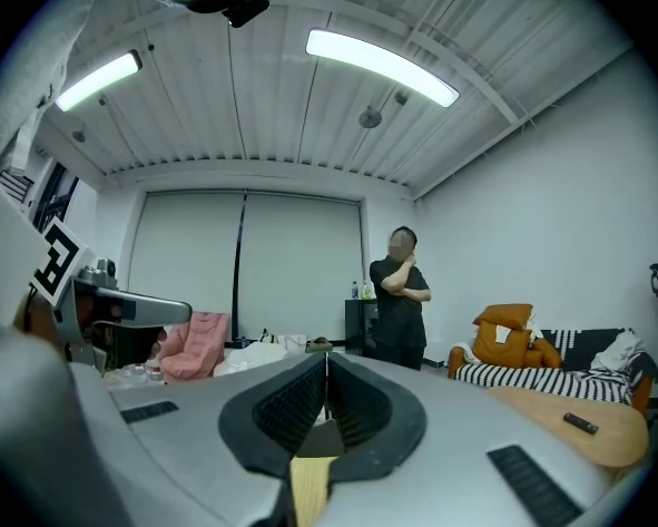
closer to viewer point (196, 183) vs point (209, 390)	point (209, 390)
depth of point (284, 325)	202 cm
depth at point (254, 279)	205 cm
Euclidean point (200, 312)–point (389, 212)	301 cm
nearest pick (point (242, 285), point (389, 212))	point (242, 285)
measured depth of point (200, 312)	171 cm
